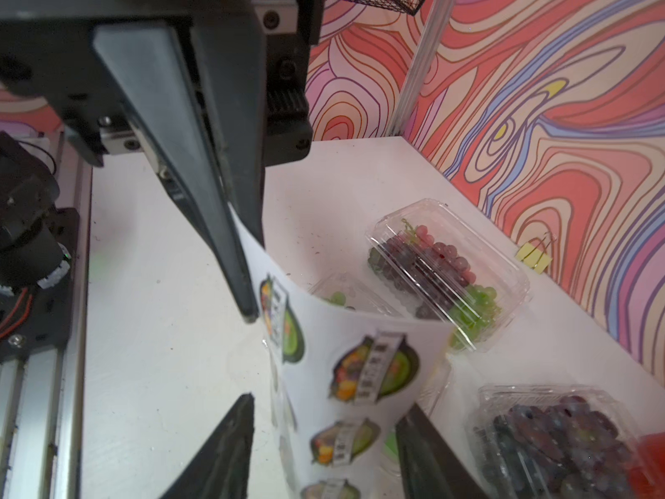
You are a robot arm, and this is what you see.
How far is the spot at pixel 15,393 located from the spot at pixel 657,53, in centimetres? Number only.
86.7
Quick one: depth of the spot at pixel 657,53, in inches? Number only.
16.1
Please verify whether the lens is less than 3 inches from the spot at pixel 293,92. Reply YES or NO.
NO.
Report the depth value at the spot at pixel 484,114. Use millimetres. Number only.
631
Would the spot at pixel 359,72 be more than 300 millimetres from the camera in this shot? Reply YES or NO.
YES.
